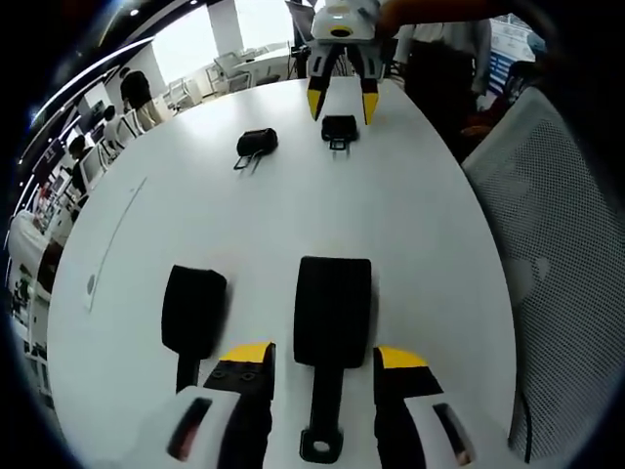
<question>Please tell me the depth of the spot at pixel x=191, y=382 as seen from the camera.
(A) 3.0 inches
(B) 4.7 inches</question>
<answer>B</answer>
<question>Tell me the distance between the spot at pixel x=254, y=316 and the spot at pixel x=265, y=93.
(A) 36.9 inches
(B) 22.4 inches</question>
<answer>B</answer>
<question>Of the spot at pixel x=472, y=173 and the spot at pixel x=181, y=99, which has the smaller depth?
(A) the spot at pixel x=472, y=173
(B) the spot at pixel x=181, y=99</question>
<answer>A</answer>
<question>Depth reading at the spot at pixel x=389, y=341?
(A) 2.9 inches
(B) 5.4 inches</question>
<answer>B</answer>
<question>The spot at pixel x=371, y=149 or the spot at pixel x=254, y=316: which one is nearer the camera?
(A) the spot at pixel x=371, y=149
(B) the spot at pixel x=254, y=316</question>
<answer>B</answer>
